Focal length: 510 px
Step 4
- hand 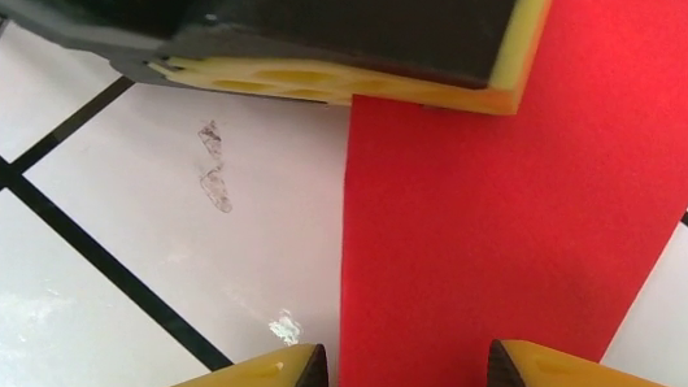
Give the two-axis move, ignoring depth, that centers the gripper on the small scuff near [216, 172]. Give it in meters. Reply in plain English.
You point straight at the small scuff near [216, 172] after moving 0.046m left and 0.020m up.
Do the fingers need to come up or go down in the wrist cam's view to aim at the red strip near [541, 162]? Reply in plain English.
Going by the hand-eye camera, the hand must shift toward the red strip near [541, 162] up.
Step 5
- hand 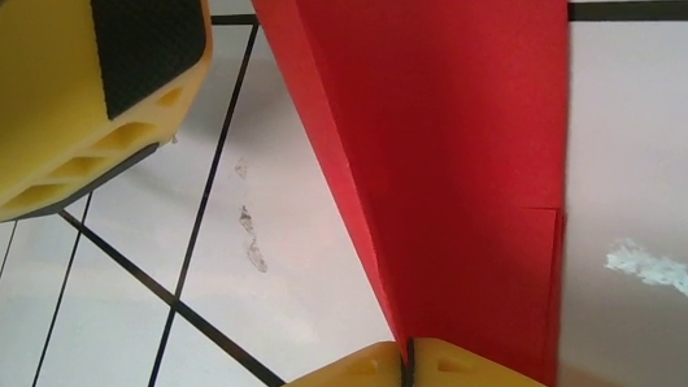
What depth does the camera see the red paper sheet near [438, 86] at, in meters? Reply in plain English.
In this image, the depth of the red paper sheet near [438, 86] is roughly 0.116m.
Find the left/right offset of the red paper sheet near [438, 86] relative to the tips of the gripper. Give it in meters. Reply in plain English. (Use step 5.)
To line the gripper up with the red paper sheet near [438, 86], it needs to move 0.007m right.
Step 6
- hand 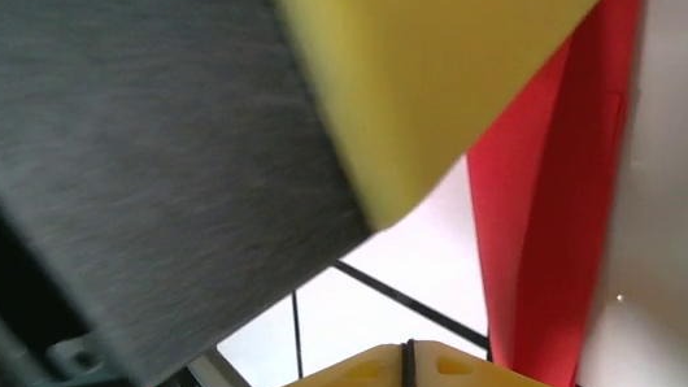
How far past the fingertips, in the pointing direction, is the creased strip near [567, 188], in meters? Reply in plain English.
The forward offset of the creased strip near [567, 188] from the gripper's fingertips along the approach axis is 0.022m.
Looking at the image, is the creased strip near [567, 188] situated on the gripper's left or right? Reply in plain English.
To bring the tool in line with the creased strip near [567, 188], nudge it right.
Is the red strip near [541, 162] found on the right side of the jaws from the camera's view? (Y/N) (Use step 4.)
Y.
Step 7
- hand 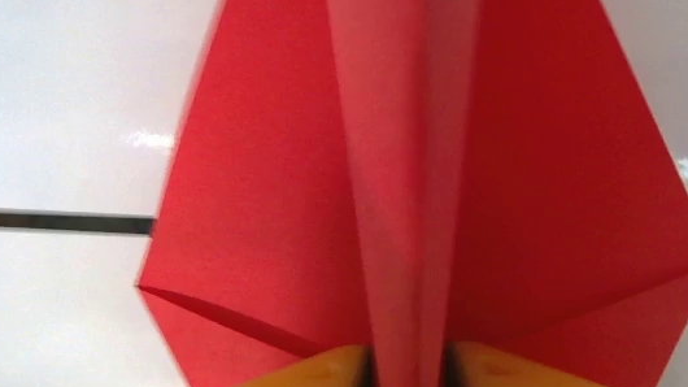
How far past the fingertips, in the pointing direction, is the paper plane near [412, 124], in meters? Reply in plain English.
The paper plane near [412, 124] lies ahead of the gripper tips, along the gripper axis, by 0.010m.
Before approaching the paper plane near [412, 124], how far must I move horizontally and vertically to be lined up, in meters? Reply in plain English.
Depth aside, aligning with the paper plane near [412, 124] needs a move of 0.000m right and 0.044m up.
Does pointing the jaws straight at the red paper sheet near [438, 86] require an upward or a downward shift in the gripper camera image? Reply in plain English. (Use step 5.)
To point right at the red paper sheet near [438, 86], the image-frame shift for the gripper is up.
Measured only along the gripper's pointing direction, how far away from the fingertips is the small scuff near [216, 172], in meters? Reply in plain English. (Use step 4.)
Projected onto the approach axis, the distance from the fingertips to the small scuff near [216, 172] comes to 0.042m.
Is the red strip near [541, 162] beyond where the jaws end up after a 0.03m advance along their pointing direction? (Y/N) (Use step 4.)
Y.
